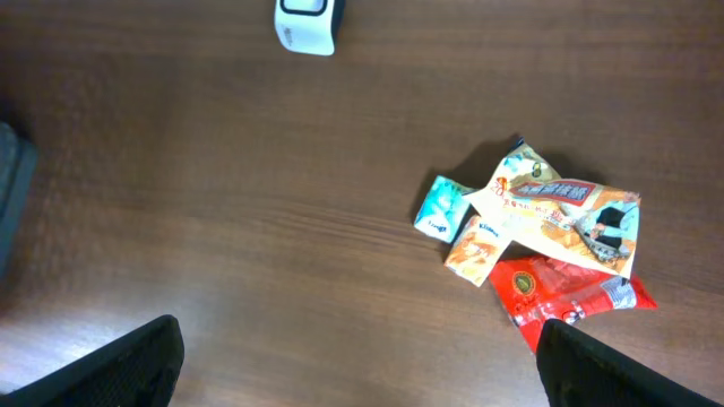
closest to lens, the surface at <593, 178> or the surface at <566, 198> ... The surface at <566, 198>.
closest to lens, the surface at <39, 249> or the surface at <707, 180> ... The surface at <707, 180>.
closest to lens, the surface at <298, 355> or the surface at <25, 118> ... The surface at <298, 355>.
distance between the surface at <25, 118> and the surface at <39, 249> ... 10.0 in.
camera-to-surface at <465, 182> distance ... 19.8 in.
